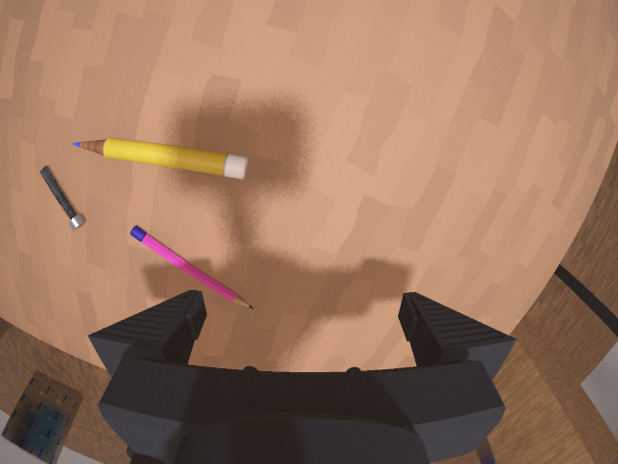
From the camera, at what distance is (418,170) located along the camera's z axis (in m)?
0.179

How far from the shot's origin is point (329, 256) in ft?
0.666

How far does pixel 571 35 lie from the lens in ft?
0.431

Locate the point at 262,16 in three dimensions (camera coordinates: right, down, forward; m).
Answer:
(-0.026, -0.117, 0.132)

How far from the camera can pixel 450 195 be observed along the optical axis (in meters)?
0.188

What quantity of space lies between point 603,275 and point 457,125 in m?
2.534

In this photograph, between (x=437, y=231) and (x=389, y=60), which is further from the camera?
(x=437, y=231)

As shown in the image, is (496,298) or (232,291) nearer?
(232,291)

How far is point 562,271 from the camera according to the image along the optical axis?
951 mm

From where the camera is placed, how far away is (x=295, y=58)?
0.145m

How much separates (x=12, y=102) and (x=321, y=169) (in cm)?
24.2

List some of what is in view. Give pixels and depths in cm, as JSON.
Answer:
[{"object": "bolt", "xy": [62, 198], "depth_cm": 15.9}, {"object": "marker", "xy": [169, 156], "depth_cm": 15.1}, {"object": "pencil", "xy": [186, 266], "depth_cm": 19.2}]

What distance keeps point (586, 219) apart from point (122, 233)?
2021 mm

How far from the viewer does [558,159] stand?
17.9 cm

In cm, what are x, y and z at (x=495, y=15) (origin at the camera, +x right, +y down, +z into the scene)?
(12.3, -14.2, 13.1)

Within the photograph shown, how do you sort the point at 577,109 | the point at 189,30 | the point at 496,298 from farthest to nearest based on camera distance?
the point at 496,298 → the point at 577,109 → the point at 189,30

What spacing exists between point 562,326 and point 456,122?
8.181 ft

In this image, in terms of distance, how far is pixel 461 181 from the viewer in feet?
0.604
